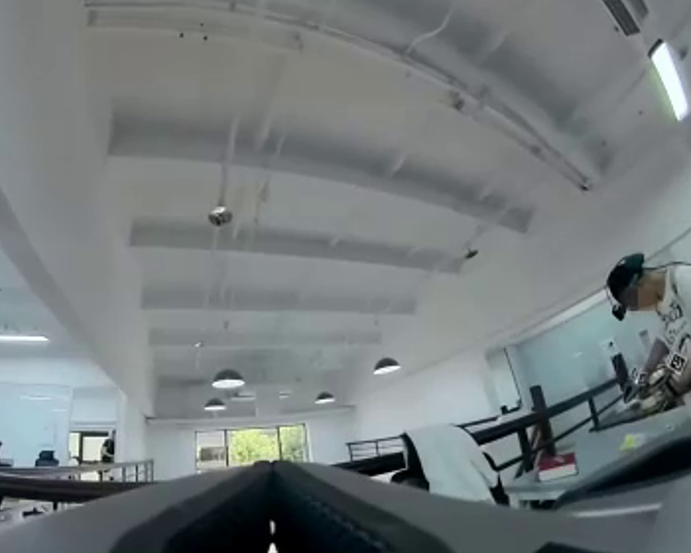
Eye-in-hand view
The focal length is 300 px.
**Is pixel (302, 307) farther from the camera than pixel (353, 229)? True or false?**
true

**Please determine how far apart pixel (6, 335) and pixel (353, 229) are. Measure in metres.**
5.55

**Distance from camera to pixel (268, 327): does it exceed 2 m? True or false?**
true

